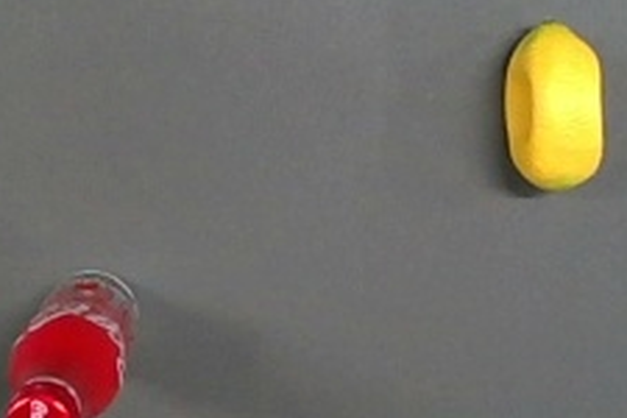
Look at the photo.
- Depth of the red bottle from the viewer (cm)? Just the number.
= 45.4
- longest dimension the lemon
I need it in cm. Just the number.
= 8.7
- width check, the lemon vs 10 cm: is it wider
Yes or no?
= No.
